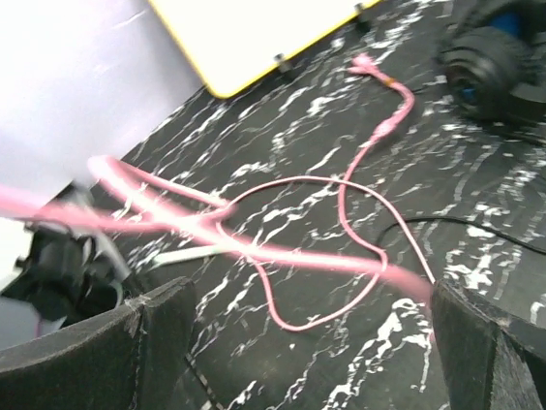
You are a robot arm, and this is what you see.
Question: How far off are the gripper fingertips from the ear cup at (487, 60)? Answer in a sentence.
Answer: Right now, the ear cup at (487, 60) is 38.1cm from the gripper tips.

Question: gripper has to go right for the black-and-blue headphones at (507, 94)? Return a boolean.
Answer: true

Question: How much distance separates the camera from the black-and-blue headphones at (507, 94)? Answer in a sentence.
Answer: From the look of it, the black-and-blue headphones at (507, 94) are 43.4cm from the camera.

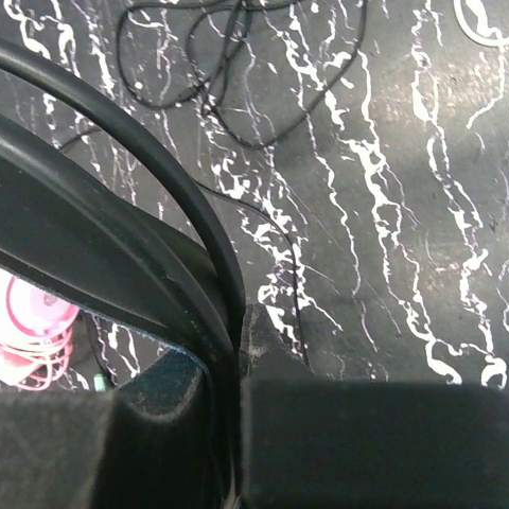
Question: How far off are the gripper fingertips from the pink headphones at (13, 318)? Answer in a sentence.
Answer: Right now, the pink headphones at (13, 318) are 42.0cm from the gripper tips.

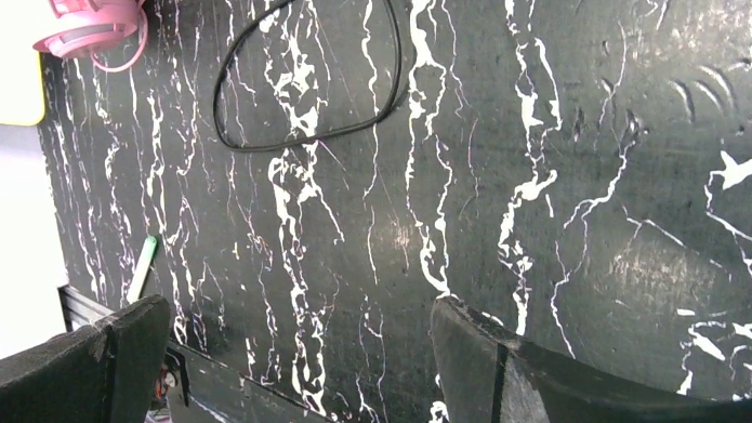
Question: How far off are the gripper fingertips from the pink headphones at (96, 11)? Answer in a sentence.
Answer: Right now, the pink headphones at (96, 11) are 36.5cm from the gripper tips.

